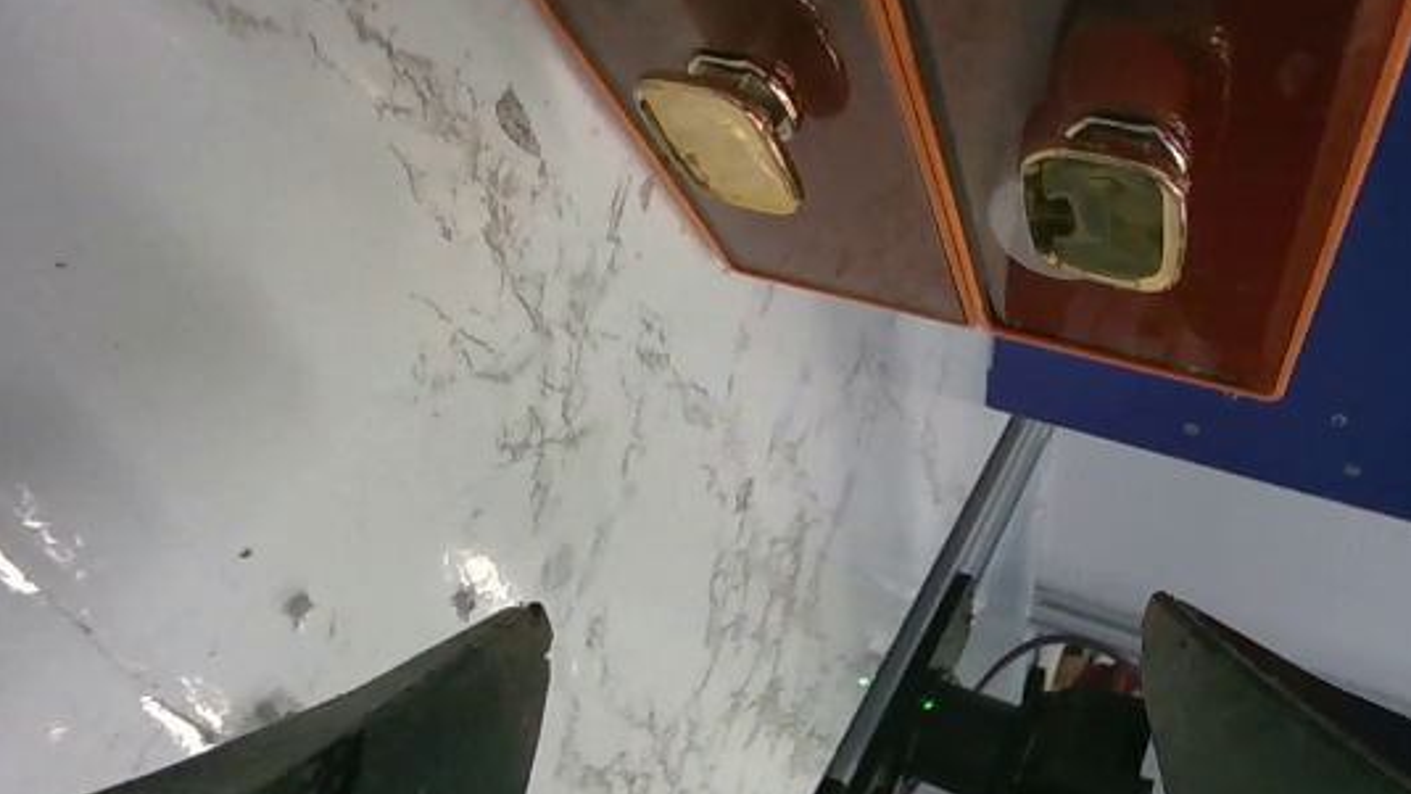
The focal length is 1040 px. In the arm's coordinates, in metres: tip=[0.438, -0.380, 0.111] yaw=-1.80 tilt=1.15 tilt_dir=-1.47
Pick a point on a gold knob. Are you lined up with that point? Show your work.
Gold knob: pixel (726, 135)
Going straight down, the gripper lands at: (349, 462)
Gap right in the picture ≈ 0.058 m
Gap up in the picture ≈ 0.049 m
Picture right, in the arm's axes = (cos(yaw), sin(yaw)) = (cos(-1.80), sin(-1.80)) = (-0.227, -0.974)
Picture up, in the arm's axes = (-sin(yaw), cos(yaw)) = (0.974, -0.227)
Move = gap right × picture right + gap up × picture up = 0.058 × (-0.227, -0.974) + 0.049 × (0.974, -0.227) = (0.035, -0.068) m
Goal = tip + move = (0.438, -0.380) + (0.035, -0.068) = (0.473, -0.448) m
Distance to move = √(0.035² + (-0.068)²) = 0.076 m
Lined up (within 0.02 m)? 0.076 ≥ 0.02, so no
